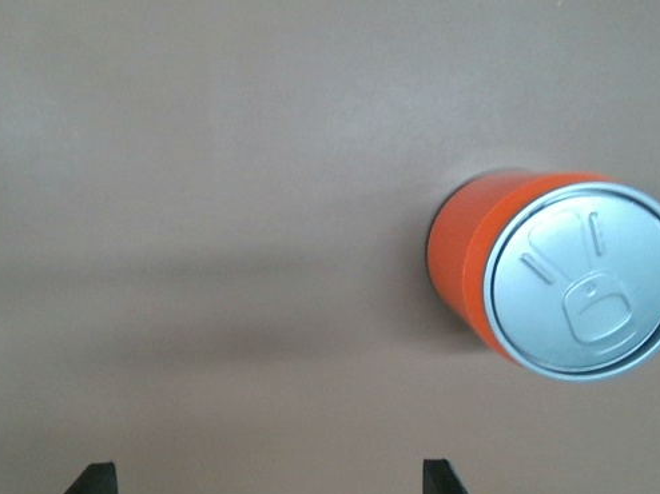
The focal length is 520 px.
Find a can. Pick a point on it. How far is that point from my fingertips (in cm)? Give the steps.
Where the fingertips would meet: pixel (271, 467), depth: about 16.4 cm
Can: pixel (564, 267), depth: about 41.5 cm
Ahead = object depth - fingertip depth = 41.5 - 16.4 = 25.1 cm
Right of the fingertips: about 22.0 cm
Down from the fingertips: about -7.0 cm
Total distance = sqrt(ahead^2 + right^2 + down^2) = sqrt(25.1^2 + 22.0^2 + (-7.0)^2) = 34.1 cm
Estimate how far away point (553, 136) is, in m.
0.584
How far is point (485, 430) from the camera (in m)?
0.662
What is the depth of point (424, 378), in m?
0.653
